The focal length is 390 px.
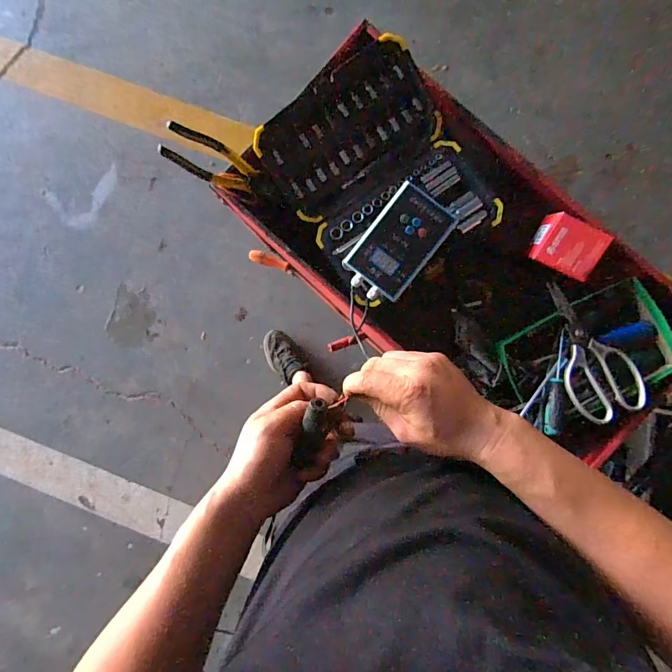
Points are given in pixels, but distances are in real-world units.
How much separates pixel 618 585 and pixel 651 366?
0.414 metres

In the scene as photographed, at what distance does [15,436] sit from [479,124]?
1.704 meters

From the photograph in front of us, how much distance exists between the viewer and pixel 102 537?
4.392 ft

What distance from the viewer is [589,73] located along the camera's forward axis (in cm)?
121.2

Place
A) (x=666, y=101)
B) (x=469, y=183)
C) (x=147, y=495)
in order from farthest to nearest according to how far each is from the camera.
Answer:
(x=147, y=495) → (x=666, y=101) → (x=469, y=183)

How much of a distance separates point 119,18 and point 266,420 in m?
1.752

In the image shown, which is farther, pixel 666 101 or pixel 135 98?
pixel 135 98

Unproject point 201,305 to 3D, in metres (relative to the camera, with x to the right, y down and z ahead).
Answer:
(-0.461, -0.103, 1.351)

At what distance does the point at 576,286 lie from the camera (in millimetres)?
572

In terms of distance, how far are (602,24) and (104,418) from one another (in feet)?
6.511

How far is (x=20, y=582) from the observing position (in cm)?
136.3

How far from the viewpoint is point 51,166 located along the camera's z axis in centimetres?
136.7

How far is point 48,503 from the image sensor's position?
1345mm

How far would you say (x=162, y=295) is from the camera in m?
1.360

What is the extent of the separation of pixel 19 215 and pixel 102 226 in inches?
12.14

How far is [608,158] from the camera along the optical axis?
127.5 cm

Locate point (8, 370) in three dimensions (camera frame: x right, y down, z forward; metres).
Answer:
(-1.166, 0.121, 1.403)

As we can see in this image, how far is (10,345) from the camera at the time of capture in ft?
4.566

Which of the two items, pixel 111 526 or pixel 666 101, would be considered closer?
pixel 666 101

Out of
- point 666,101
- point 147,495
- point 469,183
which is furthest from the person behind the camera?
point 147,495

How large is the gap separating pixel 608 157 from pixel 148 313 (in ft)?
5.267

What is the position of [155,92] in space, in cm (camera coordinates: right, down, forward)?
(-64.8, -87.1, 141.3)

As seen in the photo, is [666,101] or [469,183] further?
[666,101]
